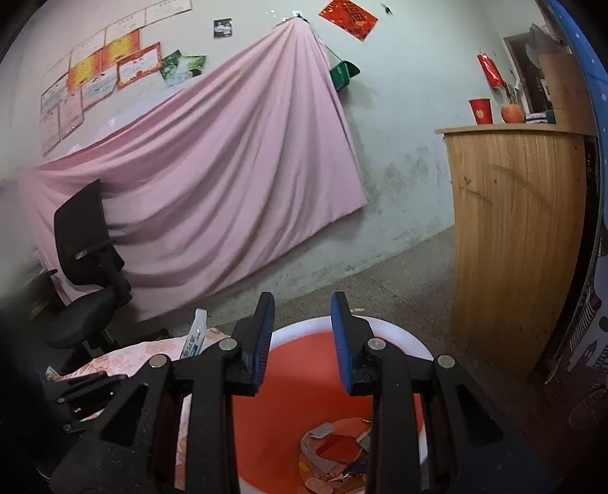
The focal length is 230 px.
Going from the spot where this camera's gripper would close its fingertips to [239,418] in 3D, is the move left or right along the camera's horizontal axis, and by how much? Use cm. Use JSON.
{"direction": "left", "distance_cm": 8.2}

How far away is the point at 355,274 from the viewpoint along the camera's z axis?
1331mm

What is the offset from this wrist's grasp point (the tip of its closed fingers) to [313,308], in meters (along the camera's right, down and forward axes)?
(0.067, 0.298, 1.026)

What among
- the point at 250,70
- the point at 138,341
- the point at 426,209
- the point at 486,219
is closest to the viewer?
the point at 486,219

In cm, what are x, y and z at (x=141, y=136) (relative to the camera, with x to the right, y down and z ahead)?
(-72.4, -48.8, 80.6)

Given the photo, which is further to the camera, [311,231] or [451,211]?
[451,211]

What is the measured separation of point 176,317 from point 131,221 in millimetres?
584

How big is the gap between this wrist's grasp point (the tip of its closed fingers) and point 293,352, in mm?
231

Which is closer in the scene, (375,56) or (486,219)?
(486,219)

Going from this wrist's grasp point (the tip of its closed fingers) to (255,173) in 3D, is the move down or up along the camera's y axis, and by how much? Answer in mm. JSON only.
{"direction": "up", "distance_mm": 348}

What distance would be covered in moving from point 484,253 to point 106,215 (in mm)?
1467

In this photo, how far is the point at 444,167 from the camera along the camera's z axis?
1.339m

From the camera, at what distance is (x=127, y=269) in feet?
2.970

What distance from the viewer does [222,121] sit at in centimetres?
91.2

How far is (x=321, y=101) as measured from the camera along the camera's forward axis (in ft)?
3.182

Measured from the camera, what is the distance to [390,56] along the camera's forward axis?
1040 millimetres

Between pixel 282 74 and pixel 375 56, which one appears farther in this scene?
pixel 375 56

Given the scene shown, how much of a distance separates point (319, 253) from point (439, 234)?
90.7cm

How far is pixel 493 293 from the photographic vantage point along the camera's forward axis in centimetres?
47.3

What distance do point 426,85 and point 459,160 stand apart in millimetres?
1195

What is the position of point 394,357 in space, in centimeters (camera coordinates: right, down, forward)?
(3.3, 4.0, 7.0)

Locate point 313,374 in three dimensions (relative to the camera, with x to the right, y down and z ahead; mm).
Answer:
(21, 212, 332)

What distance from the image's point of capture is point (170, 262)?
3.221 feet

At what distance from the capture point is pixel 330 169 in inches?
42.44

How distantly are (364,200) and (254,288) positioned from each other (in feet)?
2.384

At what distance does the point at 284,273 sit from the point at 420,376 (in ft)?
3.849

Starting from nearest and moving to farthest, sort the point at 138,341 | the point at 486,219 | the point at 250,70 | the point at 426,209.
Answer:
the point at 486,219 < the point at 250,70 < the point at 138,341 < the point at 426,209
